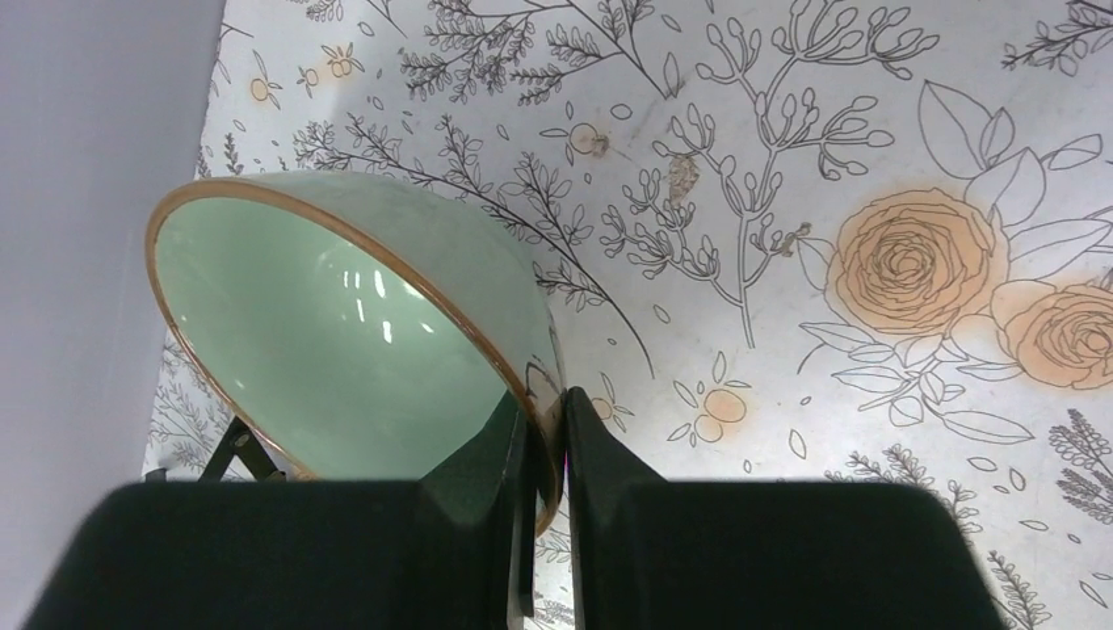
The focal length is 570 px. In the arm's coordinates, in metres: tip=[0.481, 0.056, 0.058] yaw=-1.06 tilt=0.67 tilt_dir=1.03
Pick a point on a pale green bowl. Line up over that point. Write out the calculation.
Pale green bowl: pixel (341, 328)
Spot straight below the gripper: (601, 341)
Gap right in the image: about -0.076 m
Gap up in the image: about 0.006 m
Image right, in the arm's axes = (cos(yaw), sin(yaw)) = (cos(-1.06), sin(-1.06)) = (0.489, -0.872)
Image up, in the arm's axes = (-sin(yaw), cos(yaw)) = (0.872, 0.489)
Move = gap right * image right + gap up * image up = -0.076 * (0.489, -0.872) + 0.006 * (0.872, 0.489) = (-0.032, 0.069) m
New position = tip + move = (0.481, 0.056) + (-0.032, 0.069) = (0.449, 0.125) m
Distance to move = sqrt((-0.032)^2 + 0.069^2) = 0.076 m
Lined up already (within 0.02 m)? 0.076 >= 0.02, so no
